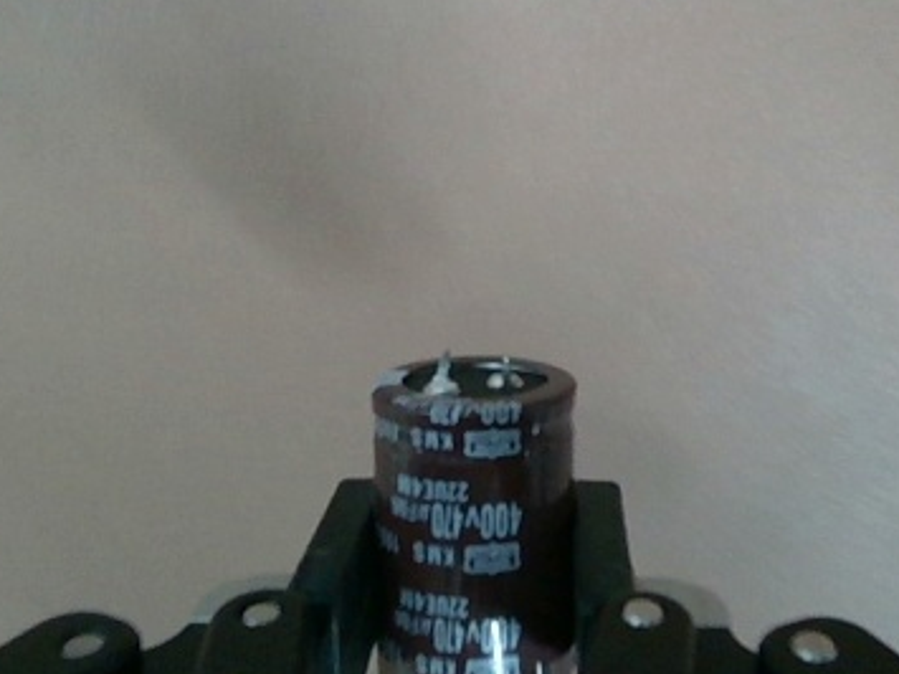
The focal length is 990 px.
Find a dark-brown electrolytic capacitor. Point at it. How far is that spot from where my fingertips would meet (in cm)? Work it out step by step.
Where the fingertips would meet: pixel (475, 572), depth ≈ 16.4 cm
Dark-brown electrolytic capacitor: pixel (474, 528), depth ≈ 13.2 cm
Ahead = object depth - fingertip depth = 13.2 - 16.4 = -3.2 cm
Right of the fingertips ≈ 0.2 cm
Down from the fingertips ≈ -1.8 cm
Distance = √(ahead² + right² + down²) = √((-3.2)² + 0.2² + (-1.8)²) = 3.7 cm
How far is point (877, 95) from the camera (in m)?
0.24
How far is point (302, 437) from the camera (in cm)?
25.4
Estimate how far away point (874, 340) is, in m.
0.25
